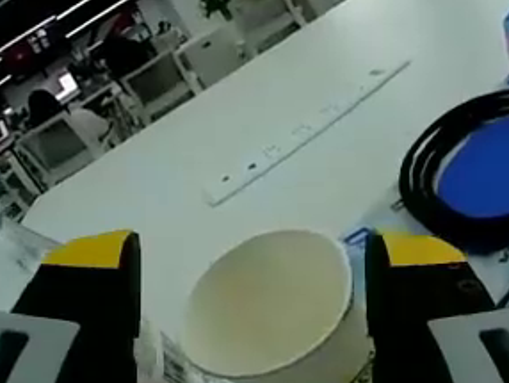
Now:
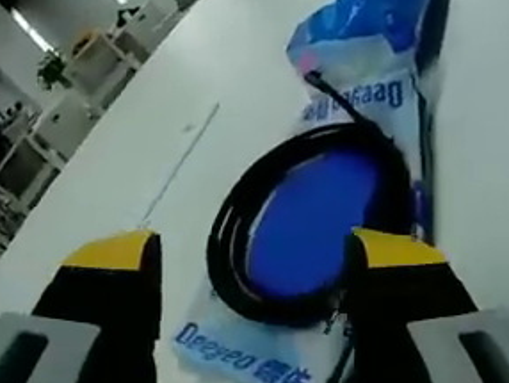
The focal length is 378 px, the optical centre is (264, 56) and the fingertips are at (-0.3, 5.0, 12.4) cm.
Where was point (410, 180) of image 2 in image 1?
out of view
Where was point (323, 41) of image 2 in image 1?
out of view
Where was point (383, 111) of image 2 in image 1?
out of view
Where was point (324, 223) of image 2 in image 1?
out of view
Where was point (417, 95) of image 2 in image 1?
out of view
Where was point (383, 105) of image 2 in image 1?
out of view
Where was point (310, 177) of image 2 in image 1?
[505, 130]
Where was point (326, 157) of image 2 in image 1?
out of view
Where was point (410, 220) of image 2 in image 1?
out of view
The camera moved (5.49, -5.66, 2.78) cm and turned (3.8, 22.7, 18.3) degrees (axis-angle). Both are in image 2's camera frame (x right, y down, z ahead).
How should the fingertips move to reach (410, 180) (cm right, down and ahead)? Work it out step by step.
In image 1: out of view, so can't triangulate
Estimated depth ≈ 19.6 cm
Right of the camera ≈ 8.3 cm
Down from the camera ≈ 7.1 cm
Offset = (right, down, depth) - fingertips = (8.3, 7.1, 19.6) - (-0.3, 5.0, 12.4) = (8.6, 2.1, 7.2) cm
Between the fingers? no
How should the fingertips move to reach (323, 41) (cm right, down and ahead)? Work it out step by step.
In image 1: out of view, so can't triangulate
Estimated depth ≈ 31.0 cm
Right of the camera = (x - centre x) × depth / focal length = (323 - 264) × 31.0 / 378 = 4.8 cm
Down from the camera = (y - centre y) × depth / focal length = (41 - 56) × 31.0 / 378 = -1.2 cm
Offset = (right, down, depth) - fingertips = (4.8, -1.2, 31.0) - (-0.3, 5.0, 12.4) = (5.1, -6.2, 18.6) cm
Between the fingers? no
